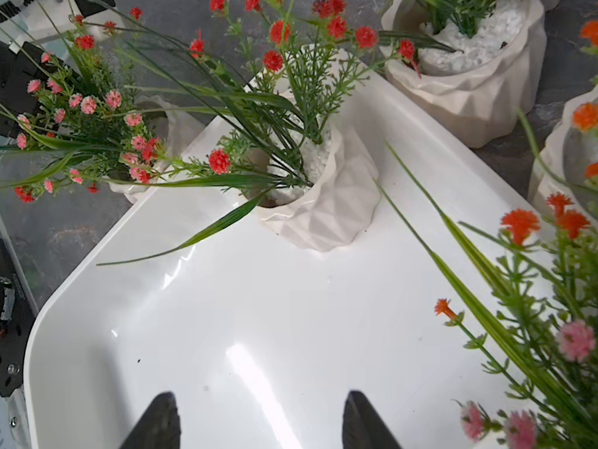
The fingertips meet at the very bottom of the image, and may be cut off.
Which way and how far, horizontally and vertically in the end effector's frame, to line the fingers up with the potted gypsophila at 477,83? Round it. You'd move 12 cm to the right and 4 cm up.
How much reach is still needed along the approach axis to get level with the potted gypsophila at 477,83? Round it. Around 16 cm to go.
